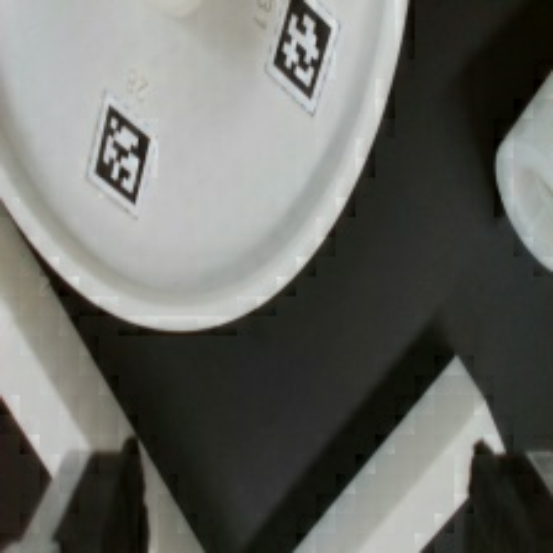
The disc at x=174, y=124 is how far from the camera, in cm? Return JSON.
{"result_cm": 18.1}
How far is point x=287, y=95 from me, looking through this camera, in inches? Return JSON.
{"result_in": 7.1}
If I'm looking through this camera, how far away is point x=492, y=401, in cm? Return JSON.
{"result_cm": 21.5}
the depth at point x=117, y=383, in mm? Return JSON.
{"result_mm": 207}
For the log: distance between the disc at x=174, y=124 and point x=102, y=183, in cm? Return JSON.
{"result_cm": 3.8}
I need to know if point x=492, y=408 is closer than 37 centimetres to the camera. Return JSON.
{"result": true}
